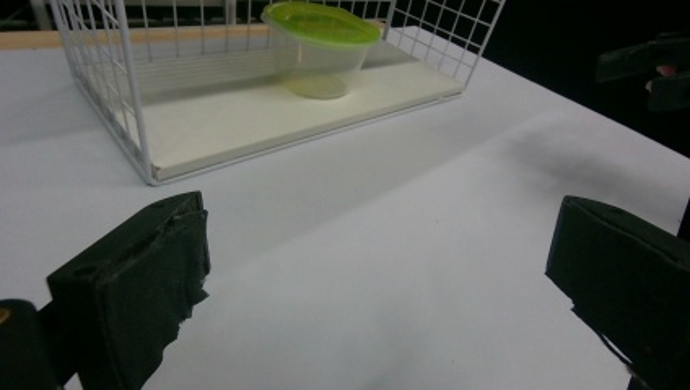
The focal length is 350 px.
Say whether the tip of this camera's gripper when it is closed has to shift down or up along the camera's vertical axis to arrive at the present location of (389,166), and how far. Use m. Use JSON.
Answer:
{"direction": "up", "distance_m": 0.033}

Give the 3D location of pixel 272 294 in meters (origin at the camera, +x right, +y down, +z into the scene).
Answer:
(-0.040, 0.054, 0.192)

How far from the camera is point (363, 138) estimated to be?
335mm

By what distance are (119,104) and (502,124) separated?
0.398 meters

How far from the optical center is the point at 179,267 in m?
0.074

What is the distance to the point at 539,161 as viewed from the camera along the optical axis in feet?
1.241

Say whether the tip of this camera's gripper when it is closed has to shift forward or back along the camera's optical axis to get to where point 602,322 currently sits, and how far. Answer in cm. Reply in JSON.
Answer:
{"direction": "back", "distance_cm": 3.7}

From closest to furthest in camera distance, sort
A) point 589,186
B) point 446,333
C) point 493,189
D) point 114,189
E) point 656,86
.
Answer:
point 446,333 < point 114,189 < point 656,86 < point 493,189 < point 589,186

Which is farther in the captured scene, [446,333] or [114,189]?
[114,189]

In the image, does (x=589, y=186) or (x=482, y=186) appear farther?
(x=589, y=186)

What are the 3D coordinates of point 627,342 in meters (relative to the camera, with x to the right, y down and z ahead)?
(0.058, 0.030, 0.072)

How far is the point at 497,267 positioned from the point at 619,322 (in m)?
0.180

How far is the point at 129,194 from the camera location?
0.733ft

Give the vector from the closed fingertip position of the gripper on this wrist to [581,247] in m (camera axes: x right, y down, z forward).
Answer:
(0.045, 0.005, -0.032)

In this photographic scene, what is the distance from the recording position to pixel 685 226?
0.342 metres

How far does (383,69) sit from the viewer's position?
0.442 m

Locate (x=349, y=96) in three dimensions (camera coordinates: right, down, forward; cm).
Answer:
(0.4, -10.2, 36.4)

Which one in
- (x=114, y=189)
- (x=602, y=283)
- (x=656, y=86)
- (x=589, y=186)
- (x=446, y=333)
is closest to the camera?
(x=602, y=283)

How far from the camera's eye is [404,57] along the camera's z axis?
19.32 inches

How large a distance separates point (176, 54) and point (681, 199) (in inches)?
21.86

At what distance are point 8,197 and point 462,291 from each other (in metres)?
0.275

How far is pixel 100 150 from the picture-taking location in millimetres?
247

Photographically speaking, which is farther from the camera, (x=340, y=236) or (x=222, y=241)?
(x=340, y=236)

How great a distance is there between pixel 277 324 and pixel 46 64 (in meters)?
0.328

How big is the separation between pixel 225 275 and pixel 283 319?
0.137 ft

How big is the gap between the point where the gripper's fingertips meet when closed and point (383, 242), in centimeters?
12.9

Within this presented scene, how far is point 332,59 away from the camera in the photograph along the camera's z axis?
1.033 feet
